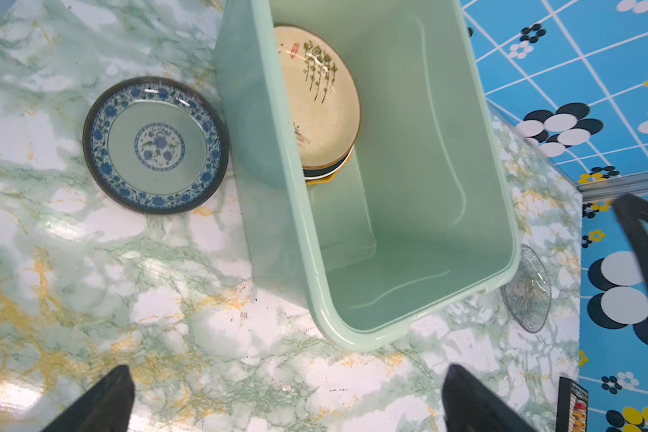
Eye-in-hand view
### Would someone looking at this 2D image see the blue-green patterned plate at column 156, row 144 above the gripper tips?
yes

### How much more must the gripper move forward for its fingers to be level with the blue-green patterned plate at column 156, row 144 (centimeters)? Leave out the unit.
29.6

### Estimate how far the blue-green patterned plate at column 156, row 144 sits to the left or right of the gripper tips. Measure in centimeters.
14.5 to the left

